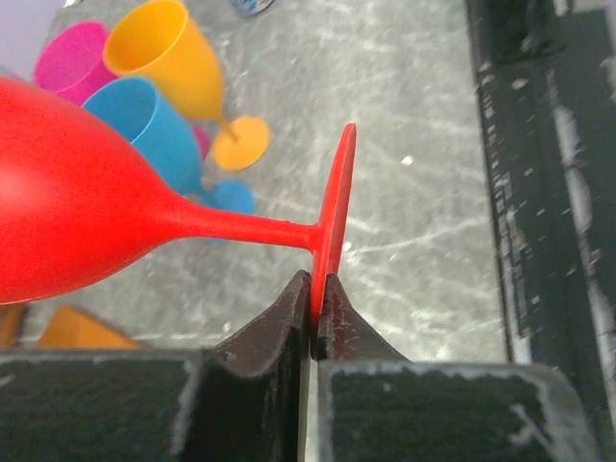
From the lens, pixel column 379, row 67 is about 47.2 centimetres away.
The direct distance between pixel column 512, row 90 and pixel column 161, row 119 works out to 32.6 centimetres.
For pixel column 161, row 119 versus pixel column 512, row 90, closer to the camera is pixel column 161, row 119.
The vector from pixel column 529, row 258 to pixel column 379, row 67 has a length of 27.1 centimetres.
